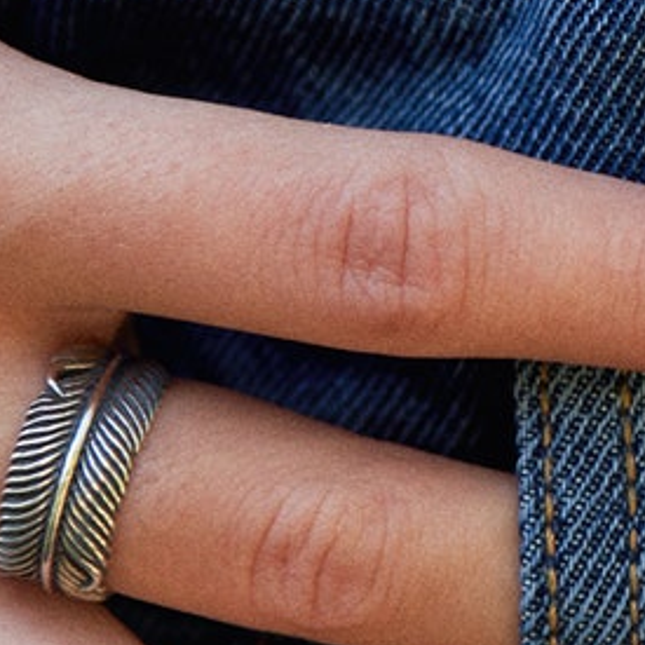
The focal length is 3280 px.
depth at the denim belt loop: 27.4 centimeters.
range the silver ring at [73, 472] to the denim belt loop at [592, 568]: 4.6 centimeters.
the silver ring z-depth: 28.4 centimeters.
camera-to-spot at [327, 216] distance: 27.4 centimeters.
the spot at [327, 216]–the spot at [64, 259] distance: 2.3 centimeters.
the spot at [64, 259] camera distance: 28.1 centimeters.
